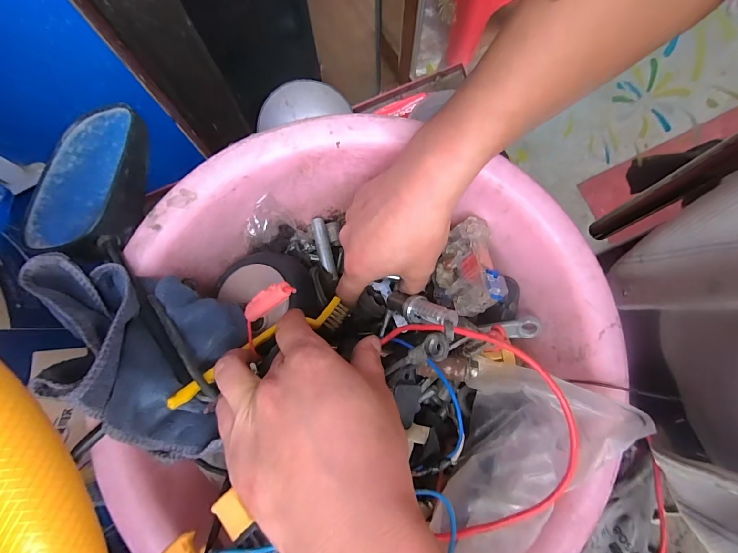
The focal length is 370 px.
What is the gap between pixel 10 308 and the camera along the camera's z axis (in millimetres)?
263

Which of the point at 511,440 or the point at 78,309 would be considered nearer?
the point at 78,309

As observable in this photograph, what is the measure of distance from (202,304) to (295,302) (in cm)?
7.3

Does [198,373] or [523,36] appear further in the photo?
[198,373]

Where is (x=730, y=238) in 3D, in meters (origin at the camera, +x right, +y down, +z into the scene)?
(0.253, -0.026, 0.260)

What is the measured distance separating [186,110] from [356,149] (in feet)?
1.503

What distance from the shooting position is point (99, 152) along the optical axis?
29.1 centimetres

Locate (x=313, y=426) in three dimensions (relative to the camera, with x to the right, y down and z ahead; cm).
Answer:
(-2.6, 6.9, 17.1)

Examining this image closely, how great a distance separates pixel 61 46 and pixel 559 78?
485 millimetres

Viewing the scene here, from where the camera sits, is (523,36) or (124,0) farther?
(124,0)

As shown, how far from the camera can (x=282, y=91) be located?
0.379 m

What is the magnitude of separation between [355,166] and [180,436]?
241 mm

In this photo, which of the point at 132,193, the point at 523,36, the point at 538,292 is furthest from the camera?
the point at 538,292

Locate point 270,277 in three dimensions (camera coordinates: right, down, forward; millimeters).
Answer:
(-86, 1, 322)

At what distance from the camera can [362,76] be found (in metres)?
1.310

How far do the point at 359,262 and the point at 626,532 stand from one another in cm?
34.6

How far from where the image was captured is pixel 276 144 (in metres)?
0.292

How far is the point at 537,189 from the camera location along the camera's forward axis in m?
0.292

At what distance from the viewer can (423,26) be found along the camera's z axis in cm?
121.4

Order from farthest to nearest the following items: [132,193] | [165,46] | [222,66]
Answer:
[222,66], [165,46], [132,193]

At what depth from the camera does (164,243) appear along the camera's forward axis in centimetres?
28.1

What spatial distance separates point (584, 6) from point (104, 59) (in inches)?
18.94

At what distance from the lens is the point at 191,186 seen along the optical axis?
0.284 m
